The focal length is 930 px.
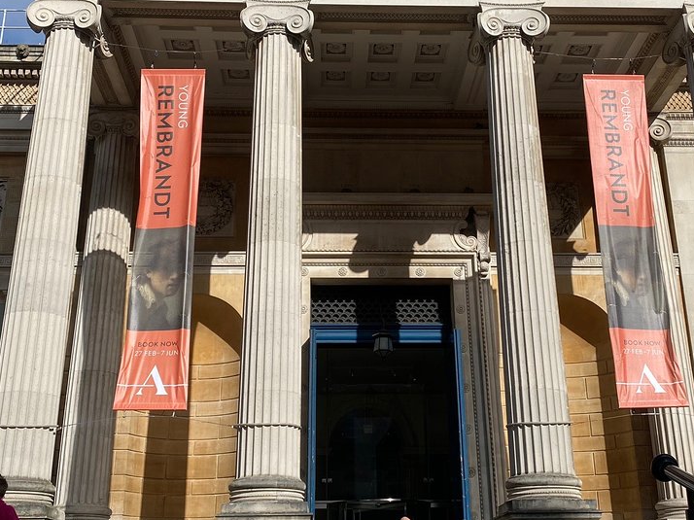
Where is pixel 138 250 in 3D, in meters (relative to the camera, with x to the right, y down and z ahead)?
(-3.27, -0.16, 14.70)

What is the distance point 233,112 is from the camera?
20249 mm

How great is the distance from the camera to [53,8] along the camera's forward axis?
1582cm

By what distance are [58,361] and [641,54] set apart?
12.3 meters

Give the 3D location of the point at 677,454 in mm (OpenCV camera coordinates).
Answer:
(6086, 3565, 17122)

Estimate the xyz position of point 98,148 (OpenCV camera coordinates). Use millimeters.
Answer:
(-5056, -2286, 18991)

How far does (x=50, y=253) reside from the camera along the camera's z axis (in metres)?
14.6

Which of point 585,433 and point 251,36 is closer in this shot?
point 251,36

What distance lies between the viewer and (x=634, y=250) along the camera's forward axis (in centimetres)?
1467

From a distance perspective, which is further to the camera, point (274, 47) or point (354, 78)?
point (354, 78)

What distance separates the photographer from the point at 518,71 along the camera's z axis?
51.6 ft

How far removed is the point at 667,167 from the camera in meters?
19.9

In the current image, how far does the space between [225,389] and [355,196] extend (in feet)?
15.8

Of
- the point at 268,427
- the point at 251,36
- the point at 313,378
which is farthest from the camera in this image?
the point at 313,378

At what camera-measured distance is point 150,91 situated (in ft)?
50.9

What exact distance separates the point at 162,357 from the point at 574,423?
941cm

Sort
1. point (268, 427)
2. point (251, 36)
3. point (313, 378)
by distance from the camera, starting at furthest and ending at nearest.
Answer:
point (313, 378)
point (251, 36)
point (268, 427)

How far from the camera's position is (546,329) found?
1407 centimetres

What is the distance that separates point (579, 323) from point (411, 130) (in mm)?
5561

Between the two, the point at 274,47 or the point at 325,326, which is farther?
the point at 325,326

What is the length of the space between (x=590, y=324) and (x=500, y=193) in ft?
20.0

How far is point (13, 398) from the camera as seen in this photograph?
1376cm

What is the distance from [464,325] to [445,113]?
4.73m
